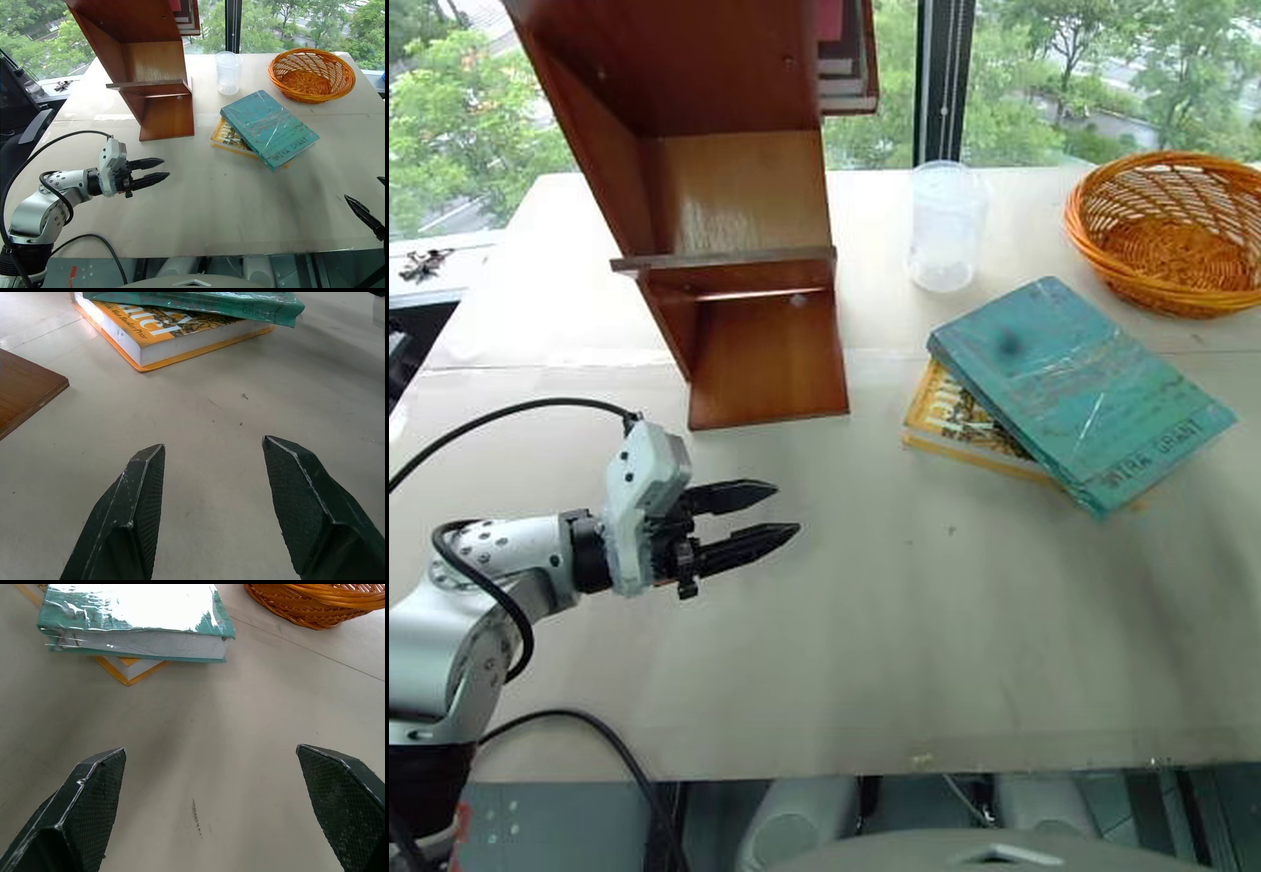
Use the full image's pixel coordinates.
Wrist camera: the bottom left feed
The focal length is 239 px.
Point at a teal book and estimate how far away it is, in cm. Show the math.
Pixel: (136, 617)
Endpoints: (38, 623), (232, 623)
Span in the image = 232 - 38 = 194 px
Real span ≈ 15.7 cm
Distance from the camera = focal length × real span / span in the image = 239 × 15.7 / 194 = 19.3 cm
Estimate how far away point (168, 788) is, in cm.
17.1
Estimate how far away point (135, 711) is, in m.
0.202
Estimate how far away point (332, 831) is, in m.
0.076
